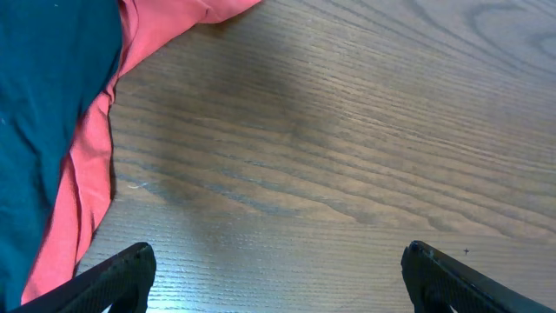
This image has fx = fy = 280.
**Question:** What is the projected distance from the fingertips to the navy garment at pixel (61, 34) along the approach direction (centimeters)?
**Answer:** 11.8 cm.

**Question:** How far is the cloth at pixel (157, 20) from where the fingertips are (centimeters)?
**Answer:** 20.3 cm.

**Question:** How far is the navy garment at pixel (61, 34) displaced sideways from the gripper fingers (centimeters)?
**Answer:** 13.6 cm to the left.

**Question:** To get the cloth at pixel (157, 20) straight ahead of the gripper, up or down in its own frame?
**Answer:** Up.

